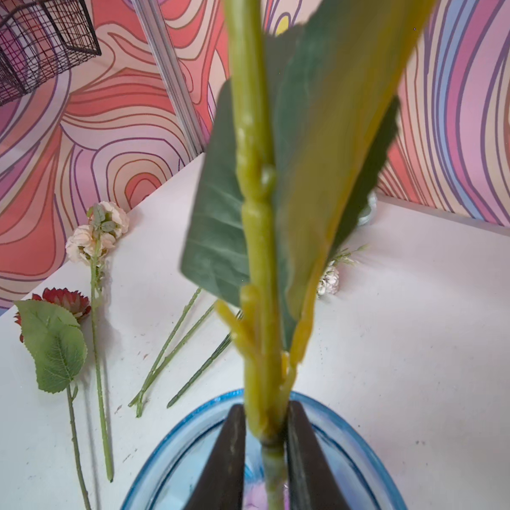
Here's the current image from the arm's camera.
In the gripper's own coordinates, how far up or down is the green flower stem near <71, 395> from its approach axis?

Down by 23.2 cm

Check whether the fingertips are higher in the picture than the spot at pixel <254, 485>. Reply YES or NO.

YES

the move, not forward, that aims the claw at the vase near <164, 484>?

Left by 3.7 cm / down by 3.4 cm

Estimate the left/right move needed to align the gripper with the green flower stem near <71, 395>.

Left by 24.8 cm

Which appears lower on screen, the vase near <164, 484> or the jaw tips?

The vase near <164, 484>

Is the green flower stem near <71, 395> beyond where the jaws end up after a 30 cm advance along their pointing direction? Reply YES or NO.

NO

